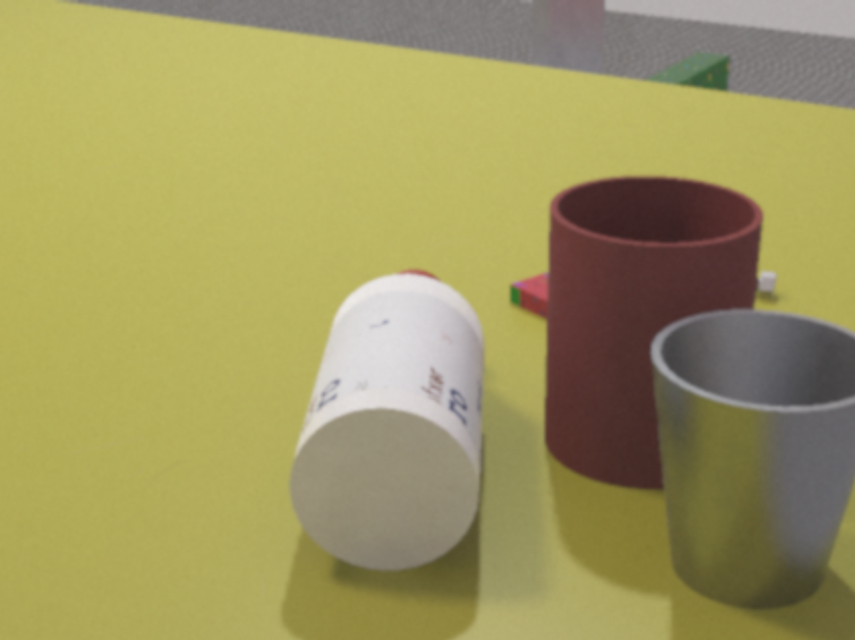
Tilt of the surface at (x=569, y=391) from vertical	0 deg
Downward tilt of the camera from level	24 deg
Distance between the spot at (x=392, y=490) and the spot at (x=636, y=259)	125 millimetres
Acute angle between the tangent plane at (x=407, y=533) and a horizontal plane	90 deg
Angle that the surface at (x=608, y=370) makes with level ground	90 deg
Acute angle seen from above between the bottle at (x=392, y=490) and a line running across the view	87 deg
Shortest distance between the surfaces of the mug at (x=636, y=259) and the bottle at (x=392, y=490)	26 millimetres
